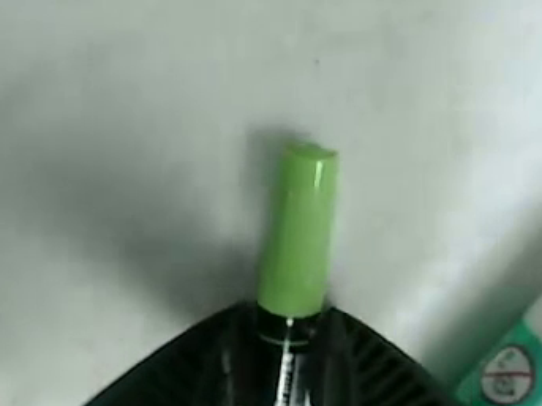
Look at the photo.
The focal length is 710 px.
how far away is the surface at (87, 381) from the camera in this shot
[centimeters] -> The camera is 13.0 centimeters from the surface at (87, 381).
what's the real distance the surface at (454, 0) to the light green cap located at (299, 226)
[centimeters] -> That's roughly 4.2 centimeters.
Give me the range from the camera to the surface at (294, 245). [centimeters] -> Close to 11.8 centimeters.
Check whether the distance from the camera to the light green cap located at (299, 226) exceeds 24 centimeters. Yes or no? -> No.
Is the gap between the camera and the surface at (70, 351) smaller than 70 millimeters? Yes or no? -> No.
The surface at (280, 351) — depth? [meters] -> It's roughly 0.120 meters from the lens.
